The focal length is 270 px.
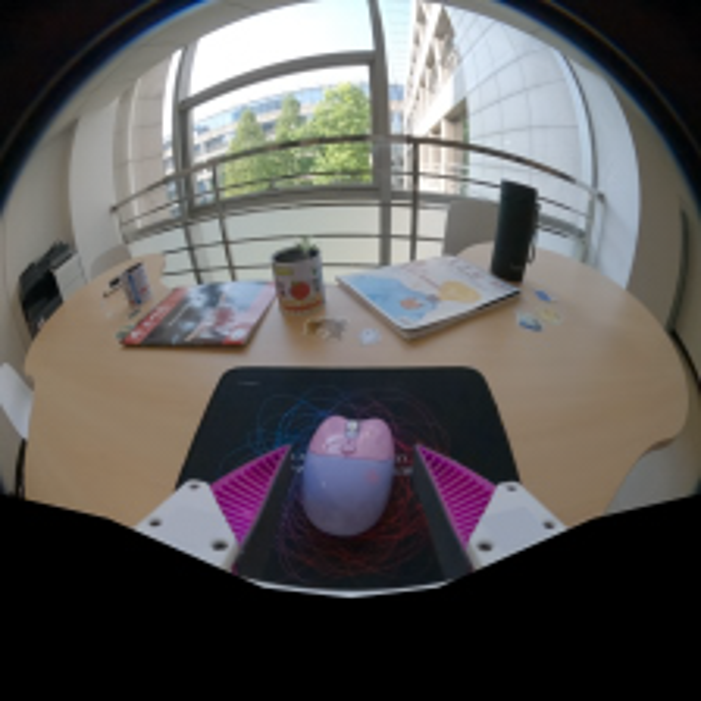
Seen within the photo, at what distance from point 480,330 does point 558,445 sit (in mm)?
204

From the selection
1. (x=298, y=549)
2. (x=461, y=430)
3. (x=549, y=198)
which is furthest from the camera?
(x=549, y=198)

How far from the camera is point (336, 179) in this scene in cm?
148.2

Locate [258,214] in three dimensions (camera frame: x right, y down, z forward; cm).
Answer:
(-64.0, -93.3, 165.1)

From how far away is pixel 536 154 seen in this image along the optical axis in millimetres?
1642

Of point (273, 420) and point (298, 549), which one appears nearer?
point (298, 549)

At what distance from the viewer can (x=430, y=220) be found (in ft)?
4.941

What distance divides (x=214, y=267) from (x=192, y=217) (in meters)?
0.482

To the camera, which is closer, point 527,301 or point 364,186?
point 527,301

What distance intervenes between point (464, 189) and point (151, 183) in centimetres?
254.6

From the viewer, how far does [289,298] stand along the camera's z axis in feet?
1.254

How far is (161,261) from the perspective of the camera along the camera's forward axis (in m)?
0.747

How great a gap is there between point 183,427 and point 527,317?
20.28 inches

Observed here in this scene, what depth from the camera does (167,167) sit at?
1489 mm

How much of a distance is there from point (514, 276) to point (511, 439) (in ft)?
1.313

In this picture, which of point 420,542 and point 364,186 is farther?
point 364,186

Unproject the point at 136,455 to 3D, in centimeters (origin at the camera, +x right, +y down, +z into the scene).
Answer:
(-23.1, 11.4, 20.6)

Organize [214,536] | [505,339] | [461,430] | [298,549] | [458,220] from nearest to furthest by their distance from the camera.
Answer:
[214,536] → [298,549] → [461,430] → [505,339] → [458,220]

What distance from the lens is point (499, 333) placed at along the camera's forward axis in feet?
1.165

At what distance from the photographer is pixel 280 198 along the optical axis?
158.6cm

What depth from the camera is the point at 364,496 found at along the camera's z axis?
157 mm

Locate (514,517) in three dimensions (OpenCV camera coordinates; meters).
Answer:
(0.058, 0.060, 0.069)

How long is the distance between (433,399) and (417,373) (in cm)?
3.8
